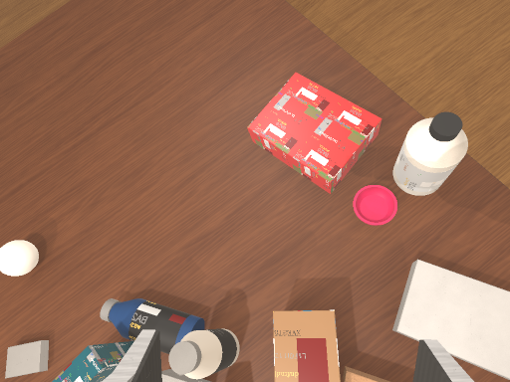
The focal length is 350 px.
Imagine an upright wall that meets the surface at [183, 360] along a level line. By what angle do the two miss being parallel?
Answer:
Roughly 90 deg
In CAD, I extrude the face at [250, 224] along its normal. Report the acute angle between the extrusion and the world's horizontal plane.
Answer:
Roughly 90 deg
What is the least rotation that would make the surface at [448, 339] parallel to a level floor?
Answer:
Roughly 0 deg
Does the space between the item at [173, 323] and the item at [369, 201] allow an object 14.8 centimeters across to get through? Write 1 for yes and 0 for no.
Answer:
1
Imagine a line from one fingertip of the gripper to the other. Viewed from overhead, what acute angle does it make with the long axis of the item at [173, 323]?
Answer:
Roughly 14 deg
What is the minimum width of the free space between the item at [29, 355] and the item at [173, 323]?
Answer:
Roughly 10.9 centimeters
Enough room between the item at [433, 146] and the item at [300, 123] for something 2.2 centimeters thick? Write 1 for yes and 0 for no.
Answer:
1
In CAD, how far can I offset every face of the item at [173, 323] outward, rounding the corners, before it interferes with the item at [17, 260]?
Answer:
Roughly 15.9 centimeters
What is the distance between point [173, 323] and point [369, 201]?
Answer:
Roughly 31.4 centimeters
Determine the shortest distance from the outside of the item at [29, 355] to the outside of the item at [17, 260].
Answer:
Roughly 10.2 centimeters
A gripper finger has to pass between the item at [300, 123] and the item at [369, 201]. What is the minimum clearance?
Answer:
Roughly 3.2 centimeters
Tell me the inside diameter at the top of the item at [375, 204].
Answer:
Roughly 5.2 centimeters
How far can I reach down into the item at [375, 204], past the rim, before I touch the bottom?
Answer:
Roughly 1.3 centimeters
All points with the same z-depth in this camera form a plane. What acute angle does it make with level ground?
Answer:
Roughly 24 deg
